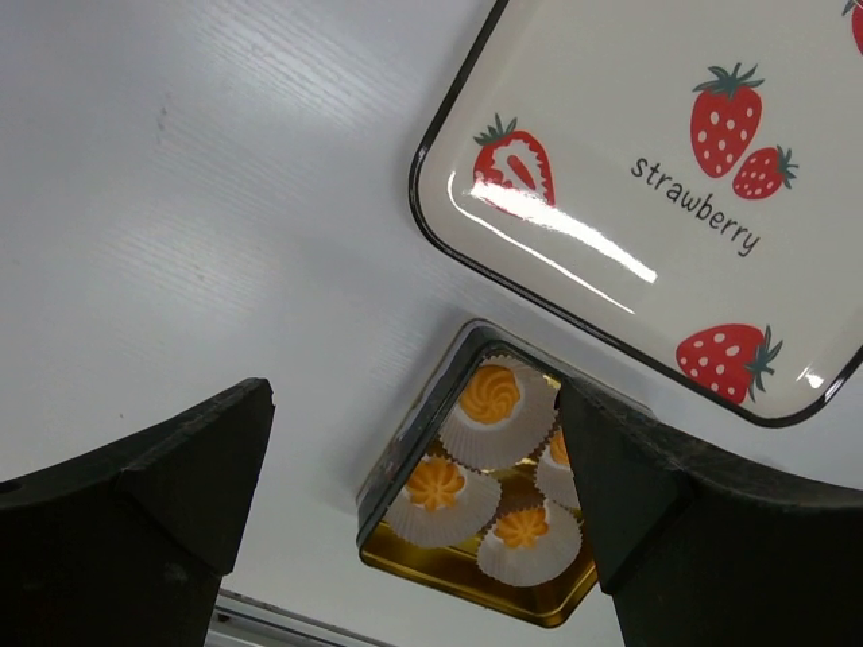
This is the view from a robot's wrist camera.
If this photo were flipped vertically, which side would the strawberry tray located at <635, 148> be on, left or right?

Right.

Relative to the gripper, which way, left or right in the camera view, is the cookies located at <488, 395>'s sideways misalignment?

Right.

